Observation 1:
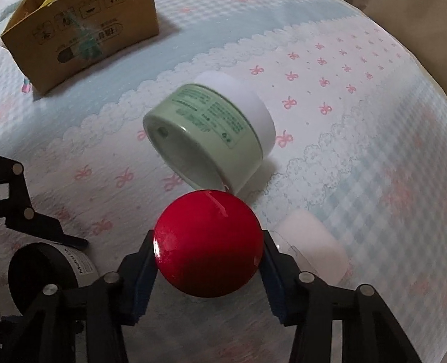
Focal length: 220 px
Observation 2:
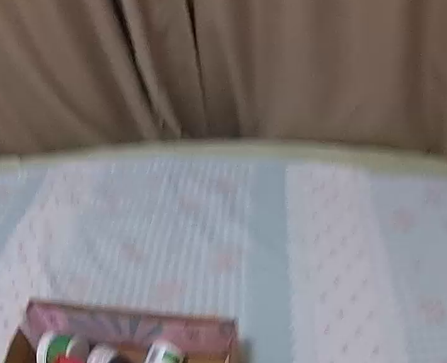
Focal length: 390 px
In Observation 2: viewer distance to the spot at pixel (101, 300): 0.608 meters
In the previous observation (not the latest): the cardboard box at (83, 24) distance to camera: 0.143 meters
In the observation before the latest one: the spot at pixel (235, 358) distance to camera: 0.103 meters
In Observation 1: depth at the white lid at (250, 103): 0.105 meters
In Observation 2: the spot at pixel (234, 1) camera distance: 0.768 meters
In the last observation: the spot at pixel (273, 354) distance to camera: 0.512 meters
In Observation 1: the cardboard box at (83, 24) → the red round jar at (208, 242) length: 0.239 meters
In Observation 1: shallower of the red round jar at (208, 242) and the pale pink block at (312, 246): the red round jar
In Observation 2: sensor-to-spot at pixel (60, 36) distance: 0.802 meters
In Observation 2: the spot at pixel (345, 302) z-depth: 0.569 meters
